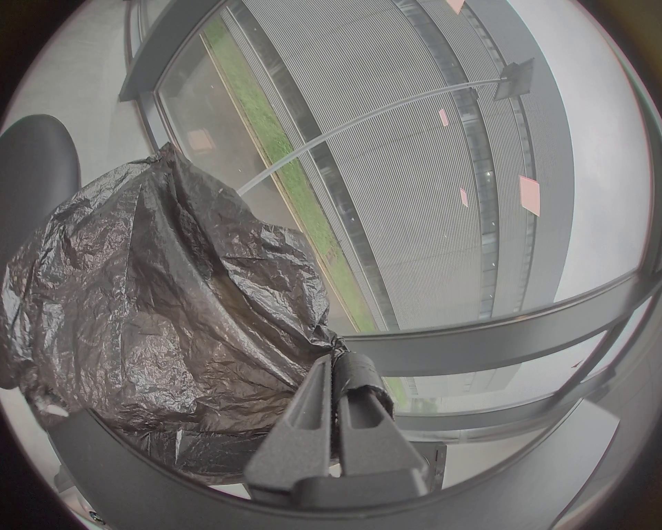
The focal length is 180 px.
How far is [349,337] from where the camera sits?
77.2 centimetres

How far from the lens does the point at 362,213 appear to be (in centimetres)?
48.5
